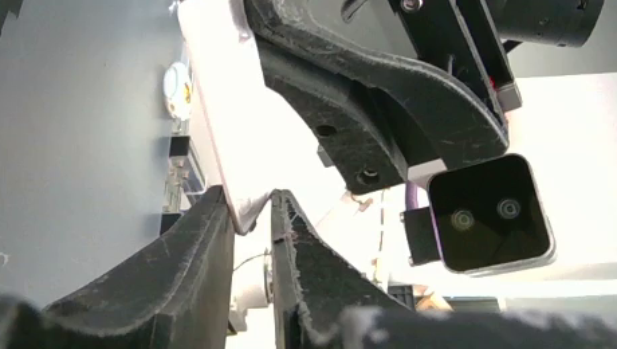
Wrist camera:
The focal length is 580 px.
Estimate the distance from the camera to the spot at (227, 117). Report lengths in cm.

About 12.2 centimetres.

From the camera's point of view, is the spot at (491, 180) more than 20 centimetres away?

yep

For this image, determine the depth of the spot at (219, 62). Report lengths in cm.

I'd estimate 11.9 centimetres.

